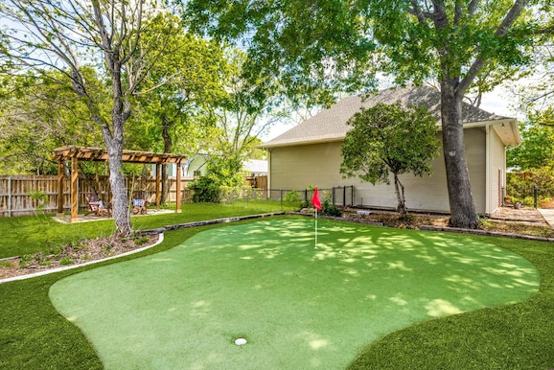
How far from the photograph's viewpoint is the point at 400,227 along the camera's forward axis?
830 centimetres

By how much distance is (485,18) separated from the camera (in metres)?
9.18

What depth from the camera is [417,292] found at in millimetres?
3669

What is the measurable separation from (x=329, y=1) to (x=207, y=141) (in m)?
18.3

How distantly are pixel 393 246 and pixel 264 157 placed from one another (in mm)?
33209

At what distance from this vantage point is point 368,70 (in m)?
9.14

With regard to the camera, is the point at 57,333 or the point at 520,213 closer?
the point at 57,333

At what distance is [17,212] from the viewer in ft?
34.8

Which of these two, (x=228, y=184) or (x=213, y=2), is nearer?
(x=213, y=2)

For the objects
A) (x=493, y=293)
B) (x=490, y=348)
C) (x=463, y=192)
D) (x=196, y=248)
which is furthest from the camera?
(x=463, y=192)

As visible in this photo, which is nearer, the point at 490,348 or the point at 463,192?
the point at 490,348

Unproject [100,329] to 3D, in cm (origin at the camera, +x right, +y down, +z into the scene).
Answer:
(-176, 143, 282)

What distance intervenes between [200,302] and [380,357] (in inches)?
80.9

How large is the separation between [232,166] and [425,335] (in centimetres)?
1444

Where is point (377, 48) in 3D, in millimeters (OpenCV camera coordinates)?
(2915, -3993, 8272)

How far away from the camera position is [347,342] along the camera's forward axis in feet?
8.44

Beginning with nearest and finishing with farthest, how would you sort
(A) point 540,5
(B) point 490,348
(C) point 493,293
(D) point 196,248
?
(B) point 490,348 < (C) point 493,293 < (D) point 196,248 < (A) point 540,5

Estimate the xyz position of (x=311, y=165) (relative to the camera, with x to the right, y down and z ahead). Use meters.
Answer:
(1.78, -1.02, 14.56)

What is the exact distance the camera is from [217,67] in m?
11.2

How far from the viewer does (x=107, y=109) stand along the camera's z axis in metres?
6.95

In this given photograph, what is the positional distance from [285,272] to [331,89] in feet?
22.1

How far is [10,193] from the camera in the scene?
10350 mm

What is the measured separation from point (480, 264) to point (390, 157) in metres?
4.46
